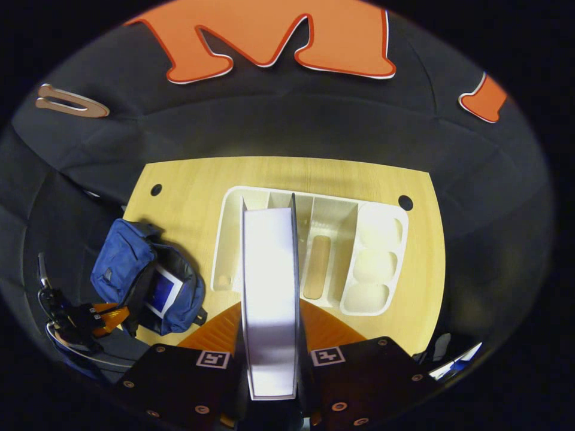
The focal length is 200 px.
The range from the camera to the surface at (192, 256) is 48.6 cm.
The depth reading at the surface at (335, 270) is 44.1 cm.
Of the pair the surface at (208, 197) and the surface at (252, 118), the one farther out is the surface at (208, 197).
